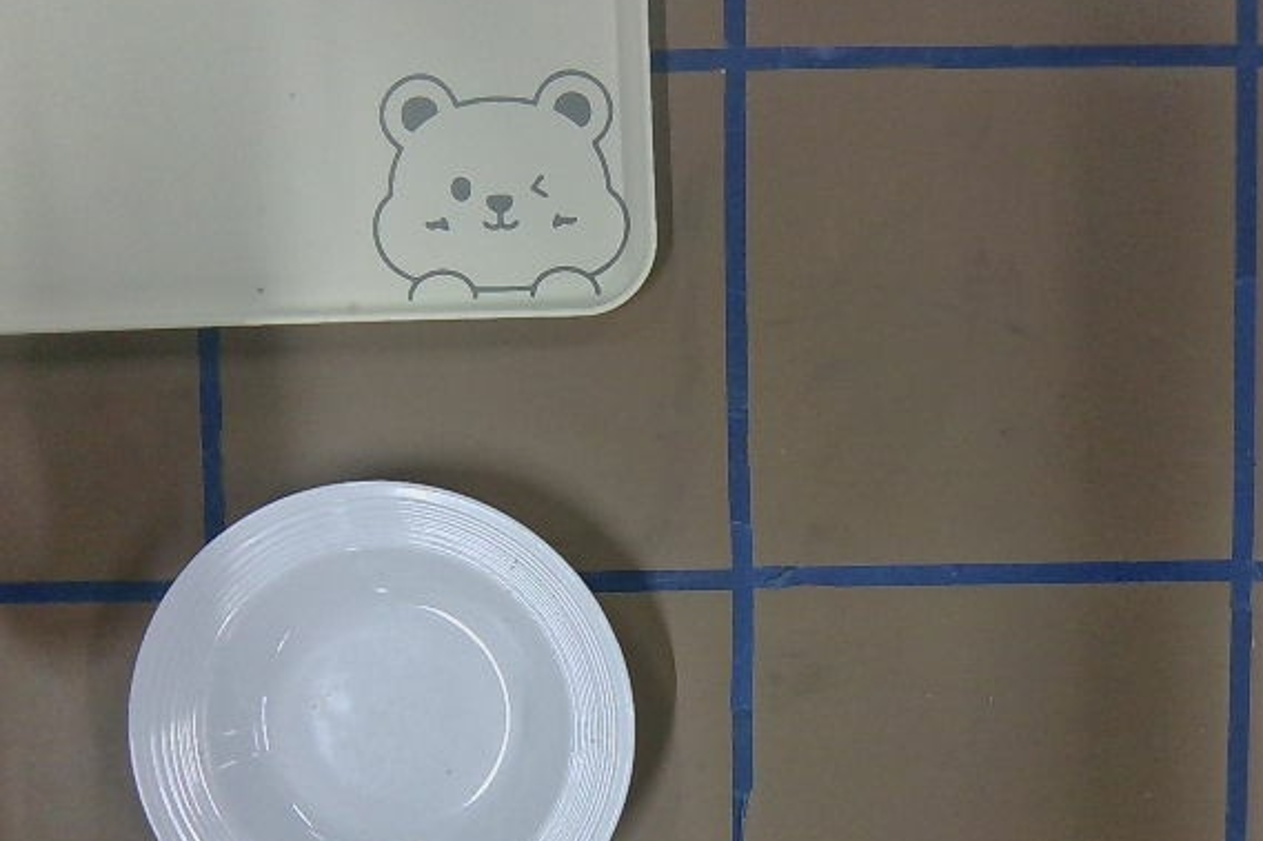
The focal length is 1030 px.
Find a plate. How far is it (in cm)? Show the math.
Pixel: (382, 753)
Opposite edges: (131, 768), (630, 681)
Span in pixels = √((630 − 131)² + (768 − 681)²) = 507 px
Physical span ≈ 22.6 cm
Depth = focal length × physical span / span in pixels = 1030 × 22.6 / 507 = 45.9 cm
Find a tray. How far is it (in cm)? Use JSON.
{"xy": [223, 165], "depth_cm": 46.9}
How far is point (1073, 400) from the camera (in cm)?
48.5
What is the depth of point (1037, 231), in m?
0.479
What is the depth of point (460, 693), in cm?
48.4
